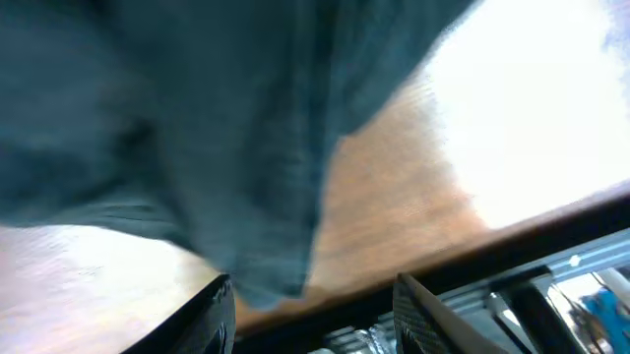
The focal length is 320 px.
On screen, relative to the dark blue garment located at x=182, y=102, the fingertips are lower.
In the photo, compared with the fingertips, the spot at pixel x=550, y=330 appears lower.
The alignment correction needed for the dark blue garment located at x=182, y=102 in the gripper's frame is 4.9 cm left and 4.5 cm up.
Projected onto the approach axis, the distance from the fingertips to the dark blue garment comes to 4.7 cm.
